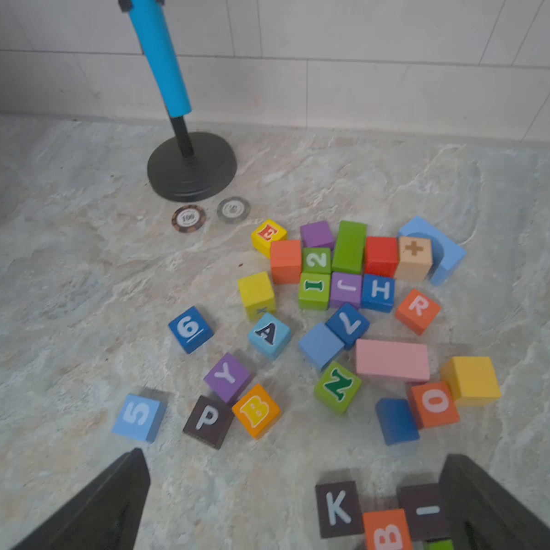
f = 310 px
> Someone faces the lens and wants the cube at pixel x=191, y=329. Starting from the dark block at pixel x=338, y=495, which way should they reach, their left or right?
Right.
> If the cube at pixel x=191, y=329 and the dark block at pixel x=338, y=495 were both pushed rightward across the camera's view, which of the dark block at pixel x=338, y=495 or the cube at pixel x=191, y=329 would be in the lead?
The dark block.
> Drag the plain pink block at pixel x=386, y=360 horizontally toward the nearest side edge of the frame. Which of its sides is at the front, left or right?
Right.
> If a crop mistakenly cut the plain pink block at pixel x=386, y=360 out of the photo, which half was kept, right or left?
Left.
